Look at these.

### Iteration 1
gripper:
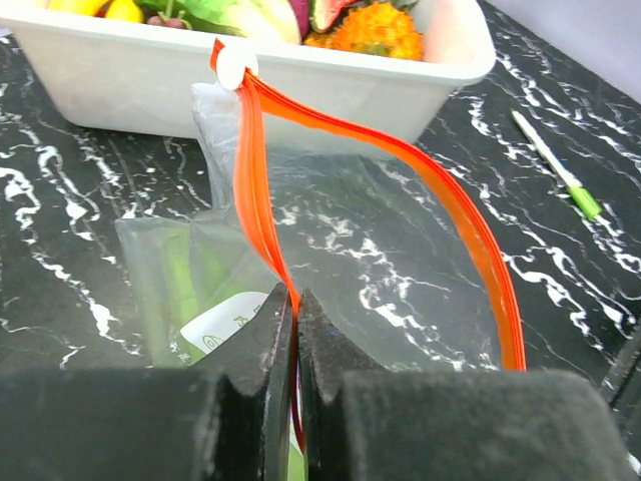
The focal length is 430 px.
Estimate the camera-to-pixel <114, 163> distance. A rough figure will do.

42 centimeters


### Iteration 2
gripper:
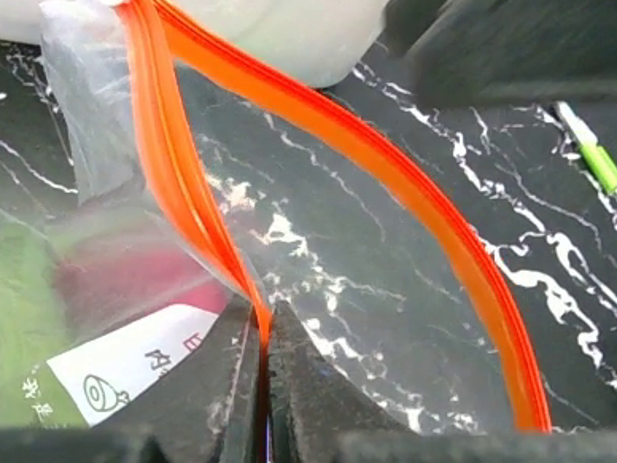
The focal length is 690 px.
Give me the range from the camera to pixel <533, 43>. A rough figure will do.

12 centimeters

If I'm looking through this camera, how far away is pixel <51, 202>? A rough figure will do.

38 centimeters


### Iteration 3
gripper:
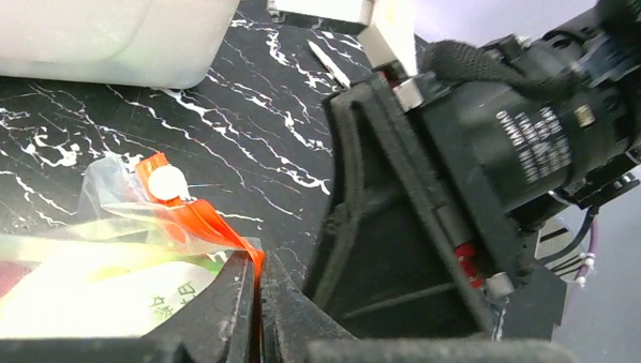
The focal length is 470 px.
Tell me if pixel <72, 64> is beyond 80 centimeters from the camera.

No

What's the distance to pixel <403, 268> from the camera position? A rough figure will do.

17 centimeters

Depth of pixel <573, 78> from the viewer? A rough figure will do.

18 centimeters

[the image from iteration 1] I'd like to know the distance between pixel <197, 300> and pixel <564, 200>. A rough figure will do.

43 centimeters

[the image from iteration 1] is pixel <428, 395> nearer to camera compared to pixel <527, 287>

Yes


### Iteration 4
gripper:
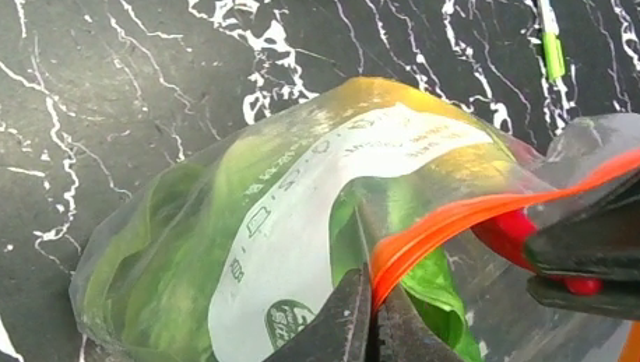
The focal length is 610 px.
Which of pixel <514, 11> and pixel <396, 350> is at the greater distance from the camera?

Pixel <514, 11>

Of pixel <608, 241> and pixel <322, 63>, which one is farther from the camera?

Pixel <322, 63>

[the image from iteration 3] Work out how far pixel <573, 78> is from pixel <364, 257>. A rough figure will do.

10 centimeters

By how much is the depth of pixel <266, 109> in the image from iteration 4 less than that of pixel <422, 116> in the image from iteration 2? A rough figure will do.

10 centimeters

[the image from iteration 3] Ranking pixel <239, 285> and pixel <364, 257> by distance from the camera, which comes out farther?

Pixel <364, 257>

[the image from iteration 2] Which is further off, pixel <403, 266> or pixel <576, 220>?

Pixel <576, 220>

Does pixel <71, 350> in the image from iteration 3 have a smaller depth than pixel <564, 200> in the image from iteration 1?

Yes

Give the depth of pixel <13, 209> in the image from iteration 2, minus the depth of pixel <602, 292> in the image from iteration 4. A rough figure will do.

19 centimeters

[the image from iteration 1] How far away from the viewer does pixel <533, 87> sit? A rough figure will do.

61 centimeters

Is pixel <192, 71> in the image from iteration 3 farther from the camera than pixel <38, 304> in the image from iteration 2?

Yes

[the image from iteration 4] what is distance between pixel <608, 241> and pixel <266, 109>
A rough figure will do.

27 centimeters

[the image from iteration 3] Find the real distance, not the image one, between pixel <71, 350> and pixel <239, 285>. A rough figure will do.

8 centimeters

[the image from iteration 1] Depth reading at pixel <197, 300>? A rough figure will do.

37 centimeters

